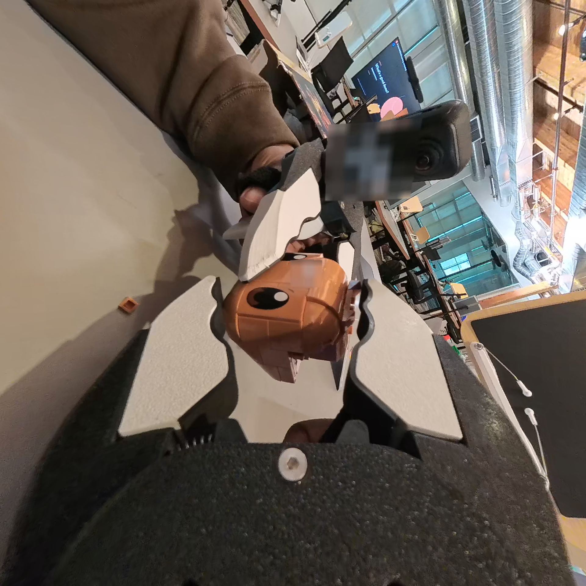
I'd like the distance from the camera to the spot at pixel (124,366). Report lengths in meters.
Roughly 0.074 meters

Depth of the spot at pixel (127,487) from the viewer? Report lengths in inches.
Roughly 1.8 inches

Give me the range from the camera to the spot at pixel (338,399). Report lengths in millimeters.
Roughly 314 millimeters

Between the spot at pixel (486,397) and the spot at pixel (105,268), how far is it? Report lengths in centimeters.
Roughly 20.0 centimeters

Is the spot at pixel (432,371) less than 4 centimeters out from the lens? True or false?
False

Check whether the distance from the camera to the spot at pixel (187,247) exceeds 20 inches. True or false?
False

